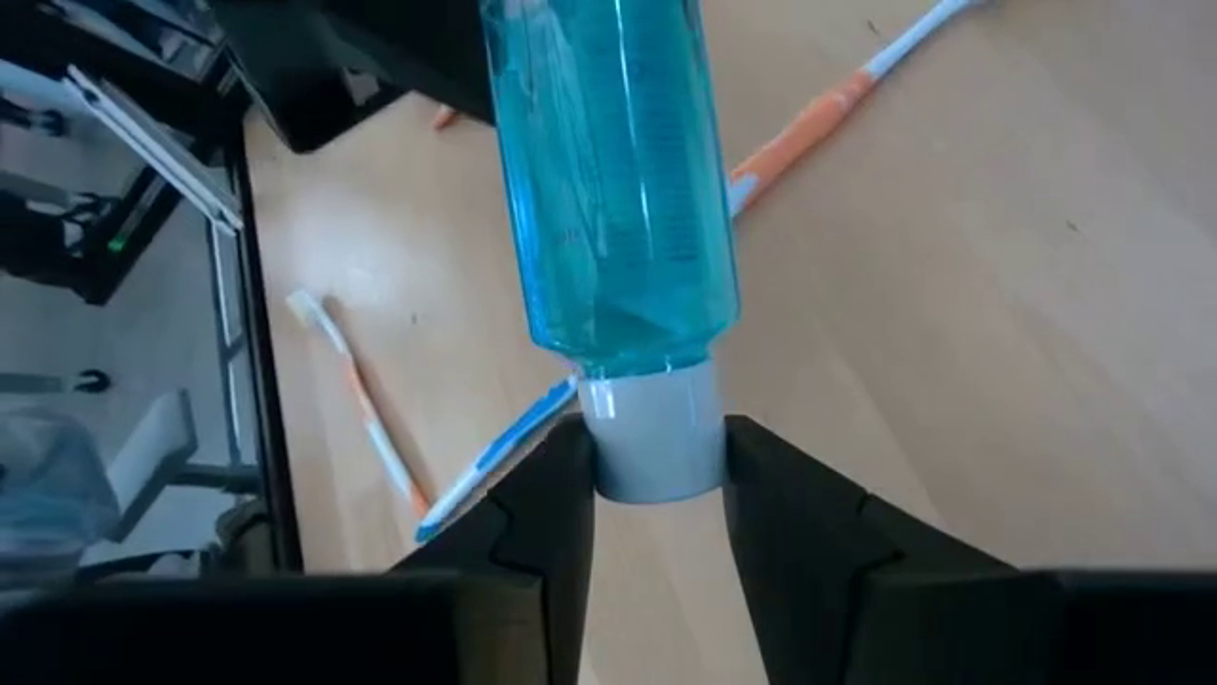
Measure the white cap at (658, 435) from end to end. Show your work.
Actual span ≈ 2.0 cm
Edges: (598, 445), (724, 426)
Apparent span = sqrt((724 - 598)^2 + (445 - 426)^2) = 127 px
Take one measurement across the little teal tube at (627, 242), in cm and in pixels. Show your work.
Actual span ≈ 3.2 cm
Edges: (518, 259), (729, 228)
Apparent span = sqrt((729 - 518)^2 + (259 - 228)^2) = 213 px
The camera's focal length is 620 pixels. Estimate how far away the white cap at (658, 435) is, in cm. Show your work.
Depth = focal length * actual span / apparent span = 620 * 2.0 / 127 = 9.8 cm
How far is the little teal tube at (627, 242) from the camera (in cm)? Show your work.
Depth = focal length * actual span / apparent span = 620 * 3.2 / 213 = 9.3 cm
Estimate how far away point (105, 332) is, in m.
3.031
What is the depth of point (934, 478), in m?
0.182
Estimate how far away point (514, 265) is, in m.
0.300
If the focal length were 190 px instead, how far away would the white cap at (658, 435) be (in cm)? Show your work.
Depth = focal length * actual span / apparent span = 190 * 2.0 / 127 = 3.0 cm
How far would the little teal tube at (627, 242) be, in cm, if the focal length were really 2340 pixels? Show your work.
Depth = focal length * actual span / apparent span = 2340 * 3.2 / 213 = 35.2 cm
